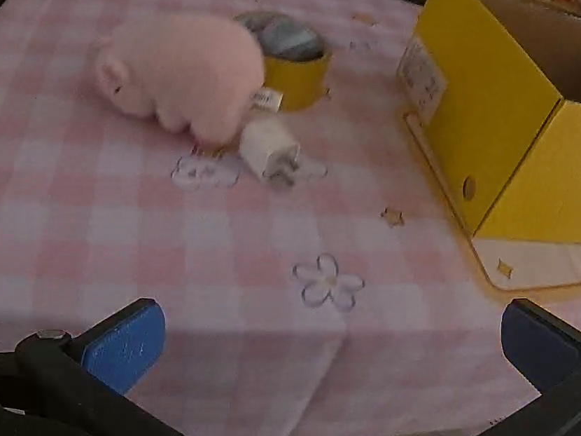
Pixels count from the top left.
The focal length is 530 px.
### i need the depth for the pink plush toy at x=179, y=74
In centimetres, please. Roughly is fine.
30 centimetres

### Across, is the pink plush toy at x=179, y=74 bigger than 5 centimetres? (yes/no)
yes

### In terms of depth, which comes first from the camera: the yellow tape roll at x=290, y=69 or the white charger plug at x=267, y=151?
the white charger plug

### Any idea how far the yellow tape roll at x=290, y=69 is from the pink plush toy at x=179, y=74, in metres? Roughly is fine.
0.09 metres

